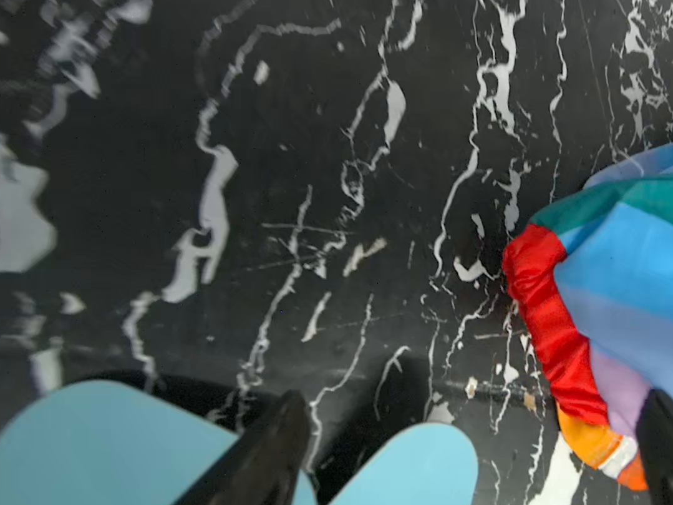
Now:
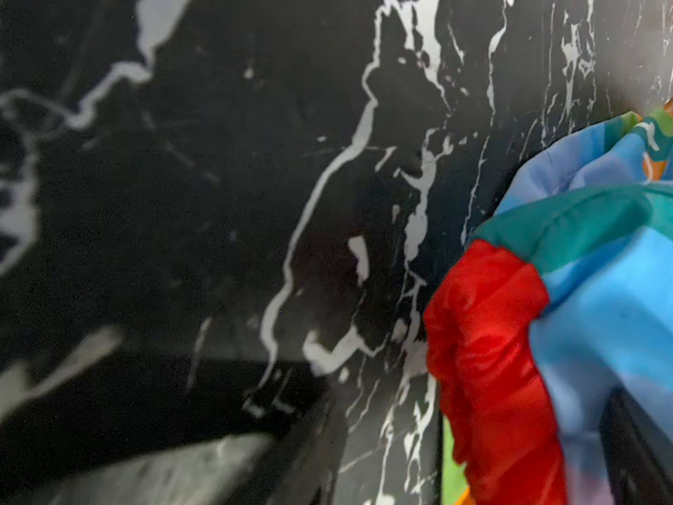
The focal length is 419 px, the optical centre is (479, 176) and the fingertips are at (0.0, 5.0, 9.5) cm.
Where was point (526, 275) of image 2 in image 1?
[550, 238]
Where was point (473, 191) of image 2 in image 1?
[551, 192]
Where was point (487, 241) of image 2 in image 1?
[532, 221]
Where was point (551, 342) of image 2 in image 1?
[565, 274]
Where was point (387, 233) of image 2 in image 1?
[492, 214]
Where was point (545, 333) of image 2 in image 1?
[562, 269]
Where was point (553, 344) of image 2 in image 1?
[566, 276]
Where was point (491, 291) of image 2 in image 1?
[528, 247]
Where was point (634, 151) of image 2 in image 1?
out of view
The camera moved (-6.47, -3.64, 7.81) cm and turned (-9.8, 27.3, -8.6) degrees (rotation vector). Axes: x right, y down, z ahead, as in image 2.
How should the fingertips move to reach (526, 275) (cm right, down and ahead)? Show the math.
Same point in image 1: (550, 238)
Lens distortion: small
Corrected for the turn = (550, 238) rotated by (9.8, -27.3, 8.6) degrees = (341, 160)
Parallax in x = 341 - 526 = -185 px
Pixels from centre = 341 - 479 = -138 px
Depth = (focal length * move right - pixels from centre * move ahead) / parallax = (419 * (-6.47) - (-138) * 7.81) / (-185) = (-2710.93 - (-1077.78)) / (-185) = -1633.15 / (-185) = 8.8 cm
Right of the camera = (x - centre x) * depth / focal length = (526 - 479) * 8.8 / 419 = 1.0 cm
Down from the camera = (y - centre y) * depth / focal length = (275 - 176) * 8.8 / 419 = 2.1 cm
Offset = (right, down, depth) - fingertips = (1.0, 2.1, 8.8) - (0.0, 5.0, 9.5) = (1.0, -2.9, -0.7) cm
Between the fingers? no
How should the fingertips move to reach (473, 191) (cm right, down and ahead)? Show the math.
Same point in image 1: (551, 192)
Lens distortion: small
Corrected for the turn = (551, 192) rotated by (9.8, -27.3, 8.6) degrees = (349, 114)
Parallax in x = 349 - 473 = -124 px
Pixels from centre = 349 - 479 = -130 px
Depth = (focal length * move right - pixels from centre * move ahead) / parallax = (419 * (-6.47) - (-130) * 7.81) / (-124) = (-2710.93 - (-1015.3)) / (-124) = -1695.63 / (-124) = 13.7 cm
Right of the camera = (x - centre x) * depth / focal length = (473 - 479) * 13.7 / 419 = -0.2 cm
Down from the camera = (y - centre y) * depth / focal length = (191 - 176) * 13.7 / 419 = 0.5 cm
Offset = (right, down, depth) - fingertips = (-0.2, 0.5, 13.7) - (0.0, 5.0, 9.5) = (-0.2, -4.5, 4.2) cm
Between the fingers? no
